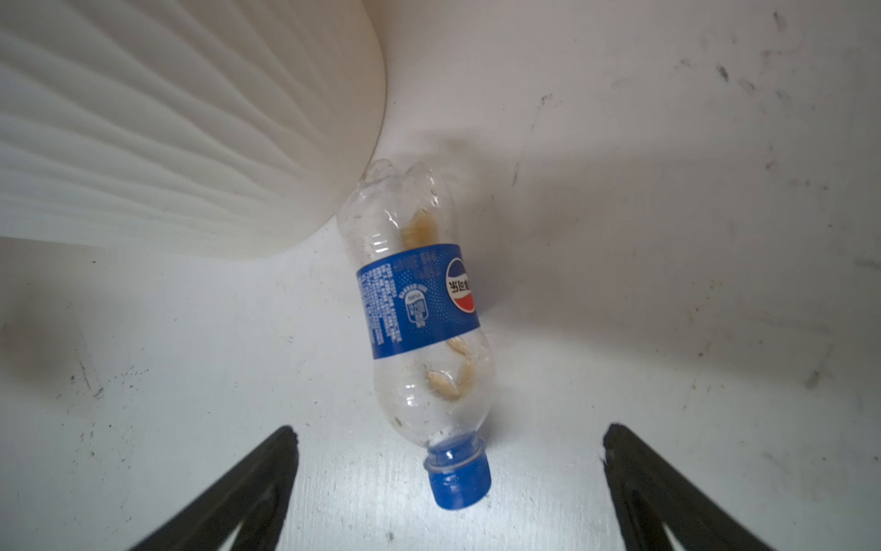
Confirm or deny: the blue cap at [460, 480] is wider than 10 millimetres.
Yes

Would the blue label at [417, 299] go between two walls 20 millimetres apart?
No

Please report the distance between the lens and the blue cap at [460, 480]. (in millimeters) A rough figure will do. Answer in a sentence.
The estimated depth of the blue cap at [460, 480] from the camera is 140 millimetres.

